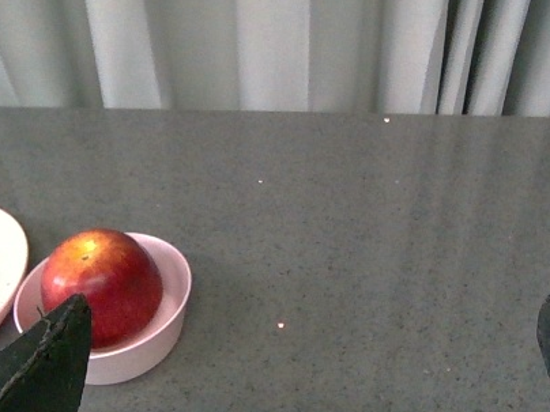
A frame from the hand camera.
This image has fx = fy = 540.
larger camera distance the surface at x=244, y=46 or the surface at x=37, y=193 ... The surface at x=244, y=46
the surface at x=493, y=101 depth (from camera) ... 27 inches
the surface at x=232, y=288 observed depth ... 18 inches
camera depth of the surface at x=351, y=105 ... 29 inches
the surface at x=166, y=101 depth ... 29 inches
the surface at x=271, y=261 depth ... 19 inches
straight-line distance the surface at x=493, y=101 to the surface at x=351, y=105 ... 7 inches
the surface at x=232, y=288 ↔ the surface at x=271, y=261 distance ... 2 inches
